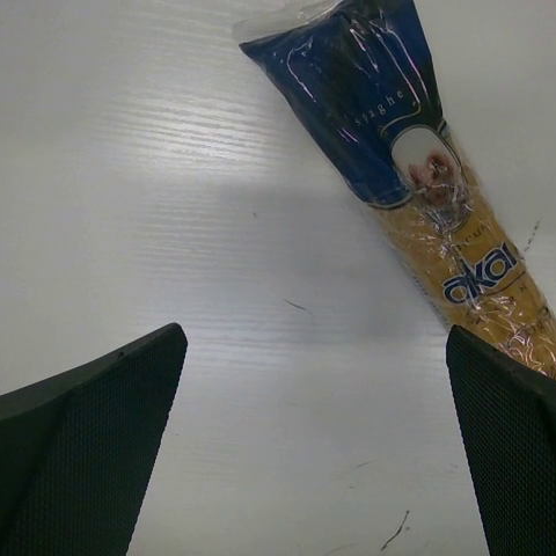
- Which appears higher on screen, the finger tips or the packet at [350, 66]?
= the packet at [350, 66]
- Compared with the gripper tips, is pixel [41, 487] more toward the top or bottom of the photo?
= bottom
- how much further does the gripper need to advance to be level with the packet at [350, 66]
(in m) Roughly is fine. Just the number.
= 0.12
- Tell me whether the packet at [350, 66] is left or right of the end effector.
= right
